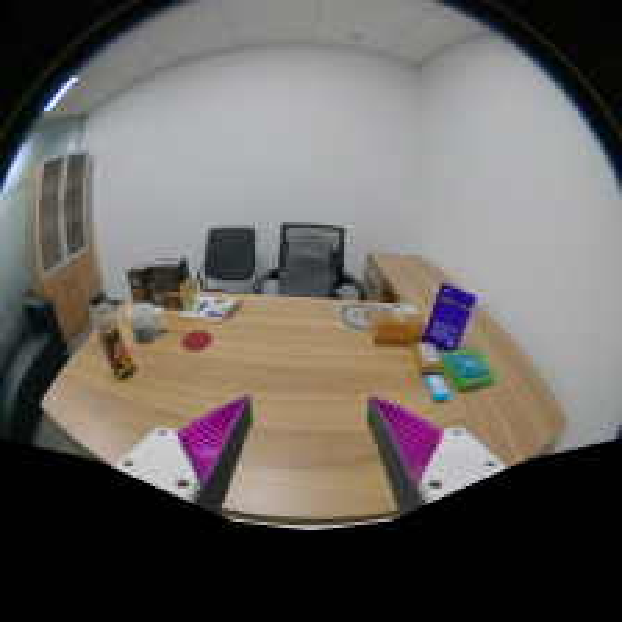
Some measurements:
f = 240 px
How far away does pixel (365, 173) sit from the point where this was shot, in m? 1.65
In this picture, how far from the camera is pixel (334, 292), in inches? 60
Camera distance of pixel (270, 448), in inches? 15
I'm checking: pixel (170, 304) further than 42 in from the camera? no
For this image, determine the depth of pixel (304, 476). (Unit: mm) 339
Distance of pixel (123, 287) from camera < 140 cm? no
